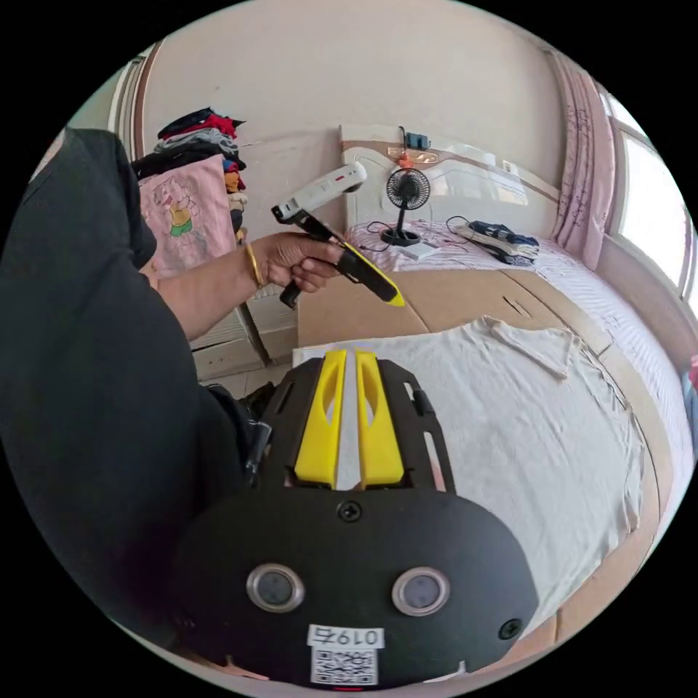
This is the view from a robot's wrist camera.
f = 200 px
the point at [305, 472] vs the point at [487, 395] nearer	The point at [305, 472]
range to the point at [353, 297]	21.5 inches
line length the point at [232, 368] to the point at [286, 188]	49.3 inches
